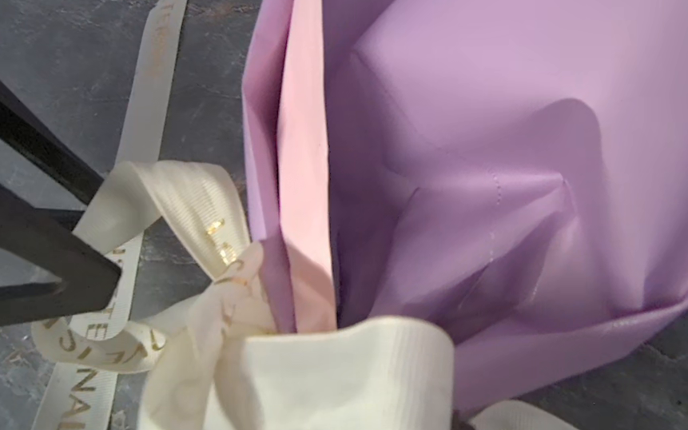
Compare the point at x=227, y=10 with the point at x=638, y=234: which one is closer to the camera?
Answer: The point at x=638, y=234.
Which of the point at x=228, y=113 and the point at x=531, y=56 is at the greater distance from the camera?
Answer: The point at x=228, y=113.
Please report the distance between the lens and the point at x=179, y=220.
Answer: 18.6 centimeters.
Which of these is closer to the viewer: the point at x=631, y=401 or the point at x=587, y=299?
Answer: The point at x=587, y=299.
